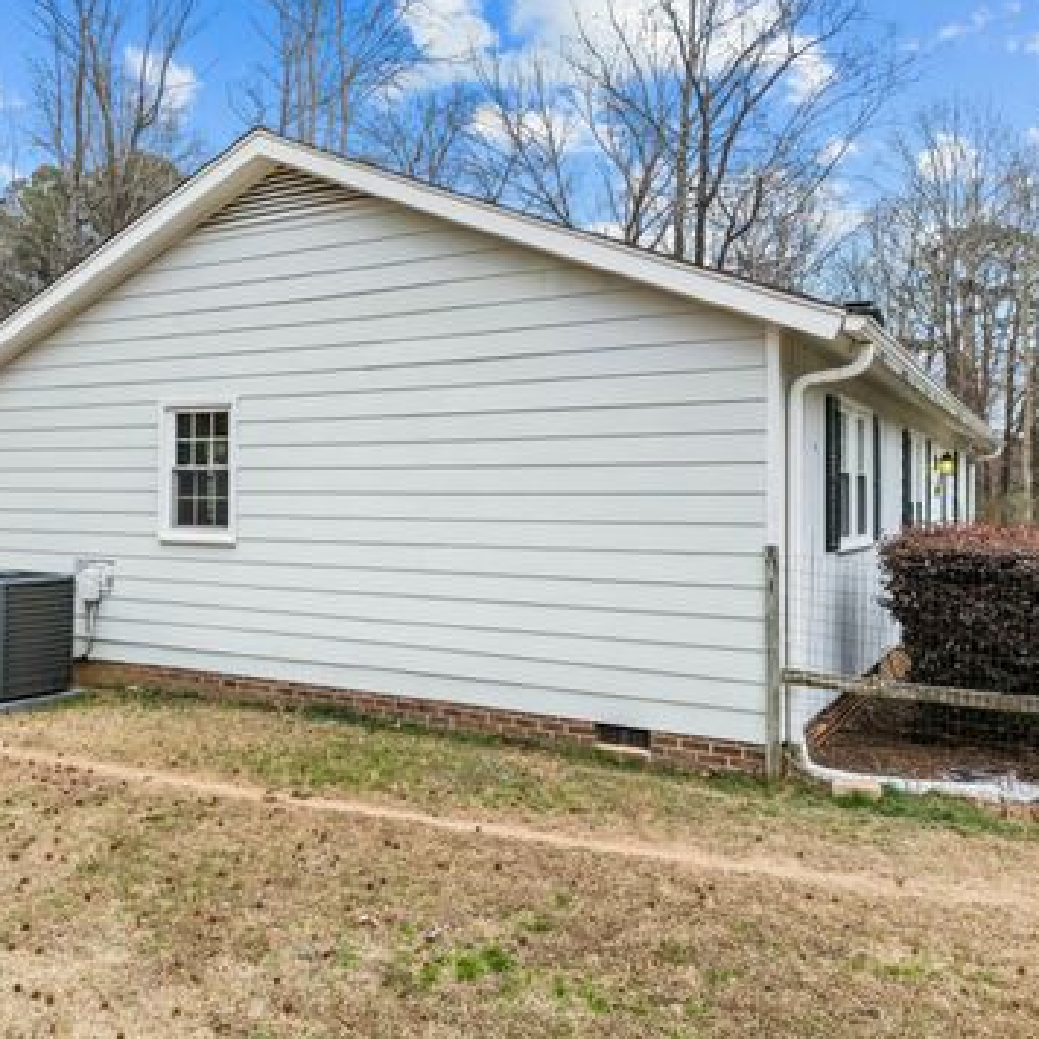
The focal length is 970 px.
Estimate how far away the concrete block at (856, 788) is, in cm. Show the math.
Opposite edges: (829, 788), (884, 792)
Actual span ~ 31.5 cm
Span in the image = sqrt((884 - 829)**2 + (792 - 788)**2) = 55 px
Distance = focal length * actual span / span in the image = 970 * 31.5 / 55 = 555.5 cm
